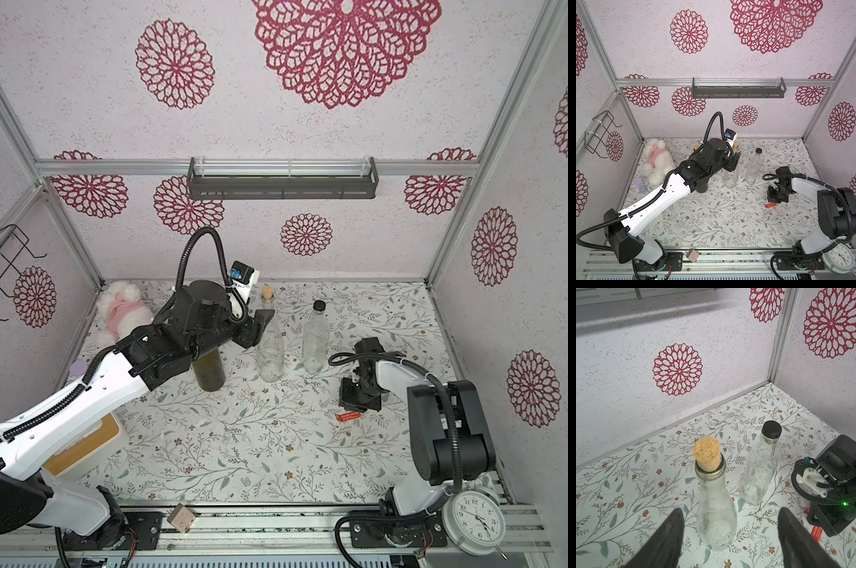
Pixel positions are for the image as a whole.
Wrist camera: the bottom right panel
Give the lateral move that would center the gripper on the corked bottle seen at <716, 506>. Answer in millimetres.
Left 20 mm

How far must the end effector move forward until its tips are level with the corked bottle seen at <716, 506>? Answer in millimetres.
Approximately 62 mm

